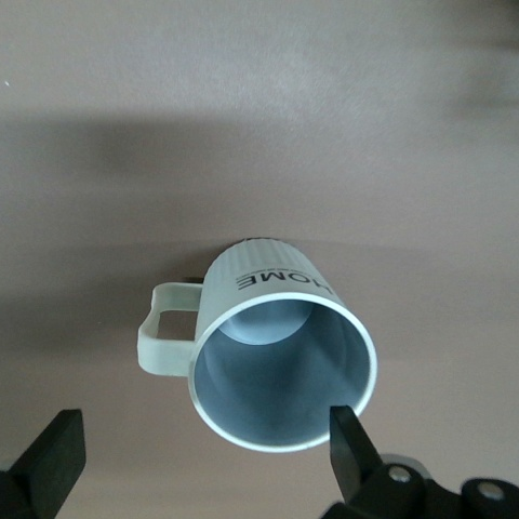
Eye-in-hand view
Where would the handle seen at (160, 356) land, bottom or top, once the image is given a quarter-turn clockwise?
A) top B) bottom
A
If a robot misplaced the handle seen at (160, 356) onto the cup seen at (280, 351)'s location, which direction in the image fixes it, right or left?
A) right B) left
B
